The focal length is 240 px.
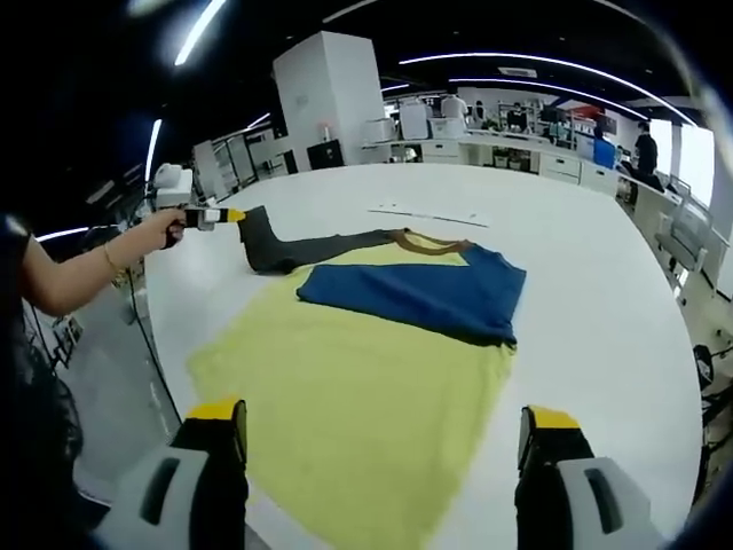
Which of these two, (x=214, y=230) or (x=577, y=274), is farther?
(x=214, y=230)

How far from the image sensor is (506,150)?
3.672 metres

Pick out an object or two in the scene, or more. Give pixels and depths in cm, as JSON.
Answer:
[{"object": "shirt", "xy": [355, 401], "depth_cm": 21.0}]

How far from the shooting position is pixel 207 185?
4.618 meters

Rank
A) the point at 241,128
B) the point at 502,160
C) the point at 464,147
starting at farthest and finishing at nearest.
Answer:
the point at 241,128 > the point at 502,160 > the point at 464,147

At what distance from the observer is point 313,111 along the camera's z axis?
2286 millimetres

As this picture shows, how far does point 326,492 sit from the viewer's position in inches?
5.64

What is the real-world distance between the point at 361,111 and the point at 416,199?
9.067ft

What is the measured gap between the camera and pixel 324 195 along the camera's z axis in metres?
0.796

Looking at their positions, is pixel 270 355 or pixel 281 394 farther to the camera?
pixel 270 355

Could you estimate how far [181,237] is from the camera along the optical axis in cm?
30.3

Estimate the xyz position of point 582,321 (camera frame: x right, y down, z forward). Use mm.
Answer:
(255, 35, 223)

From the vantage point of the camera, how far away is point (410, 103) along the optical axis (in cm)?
187.8

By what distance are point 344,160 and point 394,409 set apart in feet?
9.492

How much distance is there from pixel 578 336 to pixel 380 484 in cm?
26.0

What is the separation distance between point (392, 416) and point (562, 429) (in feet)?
0.499

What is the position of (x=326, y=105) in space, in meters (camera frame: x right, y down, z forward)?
(-0.610, -2.208, 2.170)

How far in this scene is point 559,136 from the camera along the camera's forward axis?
329.8 centimetres
